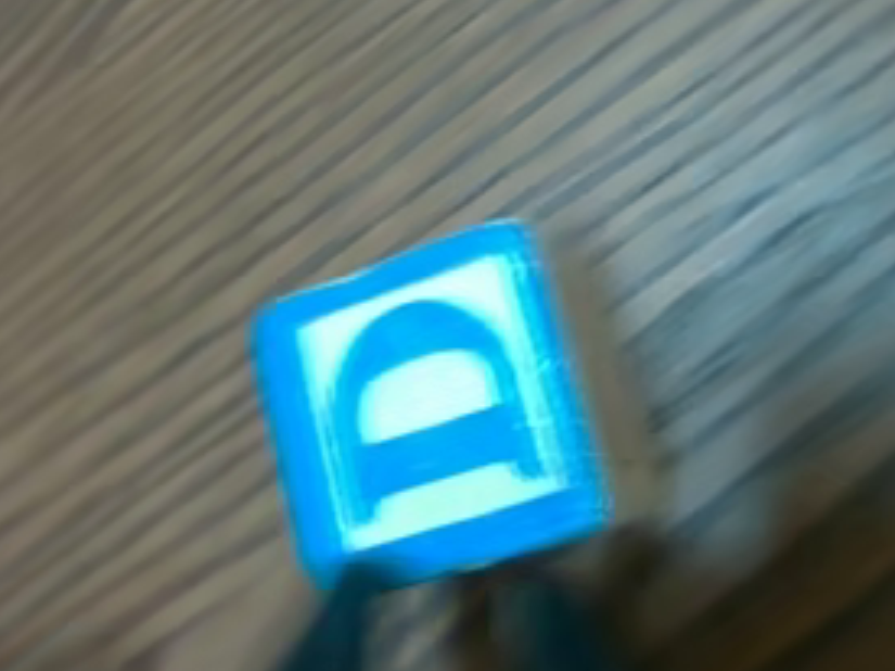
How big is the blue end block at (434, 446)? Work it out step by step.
True size ≈ 3.0 cm
Edge pixels: (384, 262), (467, 567)
Apparent size = √((467 − 384)² + (567 − 262)²) = 316 px
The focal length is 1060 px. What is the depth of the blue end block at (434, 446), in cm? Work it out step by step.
Depth = focal length × true size / apparent size = 1060 × 3.0 / 316 = 10.1 cm
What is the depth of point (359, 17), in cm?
14.4
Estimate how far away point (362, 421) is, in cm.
10.2
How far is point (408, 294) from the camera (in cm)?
10.3
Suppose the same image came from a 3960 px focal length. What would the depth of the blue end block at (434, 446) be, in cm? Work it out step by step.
Depth = focal length × true size / apparent size = 3960 × 3.0 / 316 = 37.6 cm
